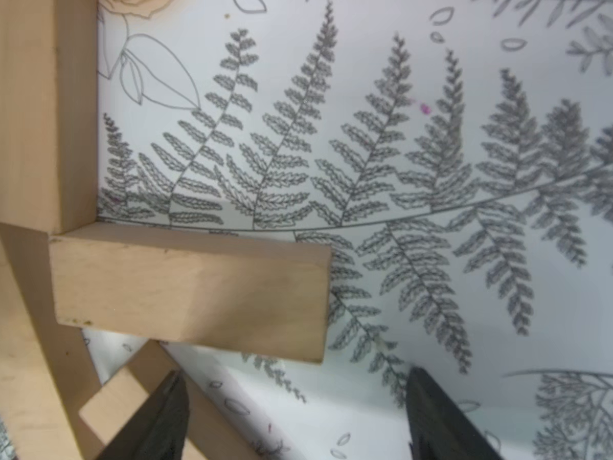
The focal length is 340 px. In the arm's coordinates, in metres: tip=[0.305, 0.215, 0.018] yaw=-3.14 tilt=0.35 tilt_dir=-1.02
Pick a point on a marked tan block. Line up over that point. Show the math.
Marked tan block: at (230, 293)
Going straight down, the gripper lands at: (298, 371)
Gap right in the picture ≈ -0.015 m
Gap up in the picture ≈ 0.028 m
Picture right, in the arm's axes = (cos(yaw), sin(yaw)) = (cos(-3.14), sin(-3.14)) = (-1.000, -0.002)
Picture up, in the arm's axes = (-sin(yaw), cos(yaw)) = (0.002, -1.000)
Move = gap right · picture right + gap up · picture up = -0.015 · (-1.000, -0.002) + 0.028 · (0.002, -1.000) = (0.015, -0.028) m
Target = tip + move = (0.305, 0.215) + (0.015, -0.028) = (0.320, 0.187) m
Length of the move = √(0.015² + (-0.028)²) = 0.032 m
Already lined up (within 0.02 m)? 0.032 ≥ 0.02, so no
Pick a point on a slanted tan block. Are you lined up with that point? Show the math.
Slanted tan block: at (32, 354)
Going straight down, the gripper lands at: (298, 371)
Gap right in the picture ≈ -0.076 m
Gap up in the picture ≈ 0.005 m
Picture right, in the arm's axes = (cos(yaw), sin(yaw)) = (cos(-3.14), sin(-3.14)) = (-1.000, -0.002)
Picture up, in the arm's axes = (-sin(yaw), cos(yaw)) = (0.002, -1.000)
Move = gap right · picture right + gap up · picture up = -0.076 · (-1.000, -0.002) + 0.005 · (0.002, -1.000) = (0.076, -0.005) m
Target = tip + move = (0.305, 0.215) + (0.076, -0.005) = (0.381, 0.210) m
Length of the move = √(0.076² + (-0.005)²) = 0.076 m
Lined up (within 0.02 m)? 0.076 ≥ 0.02, so no
